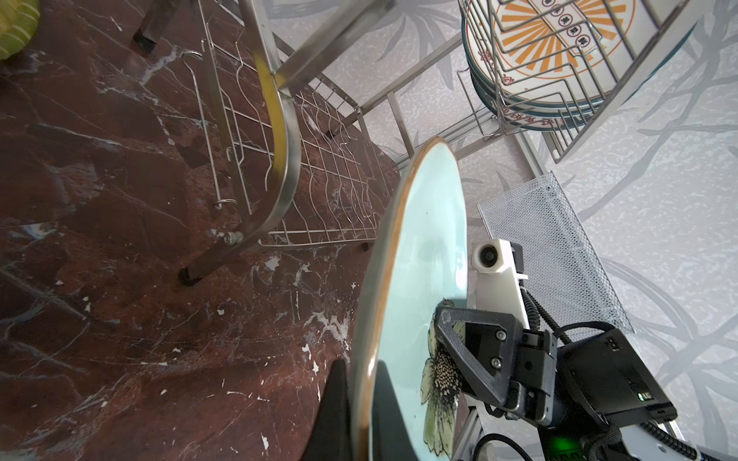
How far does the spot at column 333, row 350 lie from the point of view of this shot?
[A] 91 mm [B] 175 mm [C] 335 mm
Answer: [C] 335 mm
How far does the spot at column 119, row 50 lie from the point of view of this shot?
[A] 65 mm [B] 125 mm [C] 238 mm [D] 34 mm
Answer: [C] 238 mm
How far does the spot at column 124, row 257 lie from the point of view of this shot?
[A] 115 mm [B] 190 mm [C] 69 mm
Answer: [B] 190 mm
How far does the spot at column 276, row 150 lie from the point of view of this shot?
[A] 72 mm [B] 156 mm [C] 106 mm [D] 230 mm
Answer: [B] 156 mm
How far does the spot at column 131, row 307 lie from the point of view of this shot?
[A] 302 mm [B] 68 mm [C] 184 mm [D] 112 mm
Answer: [C] 184 mm
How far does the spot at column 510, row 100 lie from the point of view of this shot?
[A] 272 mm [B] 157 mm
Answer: [A] 272 mm
